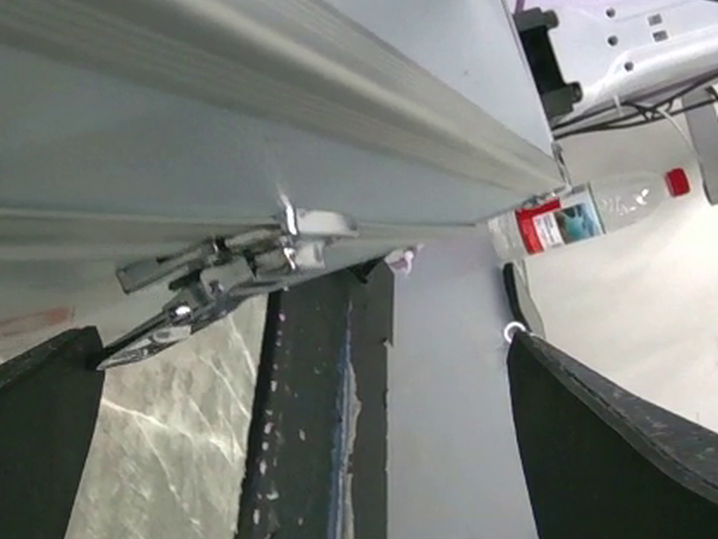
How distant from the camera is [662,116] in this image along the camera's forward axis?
0.824 m

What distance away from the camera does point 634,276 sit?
141.5 centimetres

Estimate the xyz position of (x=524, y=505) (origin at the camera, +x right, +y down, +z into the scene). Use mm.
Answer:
(152, 217, 690)

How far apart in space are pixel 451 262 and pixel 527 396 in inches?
22.58

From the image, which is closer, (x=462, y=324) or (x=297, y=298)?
(x=297, y=298)

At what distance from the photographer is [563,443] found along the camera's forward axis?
11.5 centimetres

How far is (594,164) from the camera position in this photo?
2.872 feet

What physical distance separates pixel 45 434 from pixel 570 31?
41.6cm

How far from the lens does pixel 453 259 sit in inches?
28.25

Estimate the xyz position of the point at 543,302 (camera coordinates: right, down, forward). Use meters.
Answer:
(0.357, 0.063, 1.458)

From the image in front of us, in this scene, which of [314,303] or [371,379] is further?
[371,379]

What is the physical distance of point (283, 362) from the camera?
1.199ft

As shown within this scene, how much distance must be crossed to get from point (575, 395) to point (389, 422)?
358 millimetres

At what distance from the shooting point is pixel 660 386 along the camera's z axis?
1651mm

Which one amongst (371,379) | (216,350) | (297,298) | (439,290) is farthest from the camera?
(439,290)

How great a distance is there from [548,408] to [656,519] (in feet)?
0.135

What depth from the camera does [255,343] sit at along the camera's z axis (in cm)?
34.8

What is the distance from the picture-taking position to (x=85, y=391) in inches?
5.27

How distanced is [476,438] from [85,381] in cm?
51.8

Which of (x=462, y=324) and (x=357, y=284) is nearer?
(x=357, y=284)

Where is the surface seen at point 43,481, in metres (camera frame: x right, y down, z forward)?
(-0.050, 0.033, 0.115)

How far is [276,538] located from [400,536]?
13.0 centimetres

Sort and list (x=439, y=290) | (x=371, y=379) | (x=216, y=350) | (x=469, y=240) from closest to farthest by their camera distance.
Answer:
(x=216, y=350), (x=371, y=379), (x=439, y=290), (x=469, y=240)
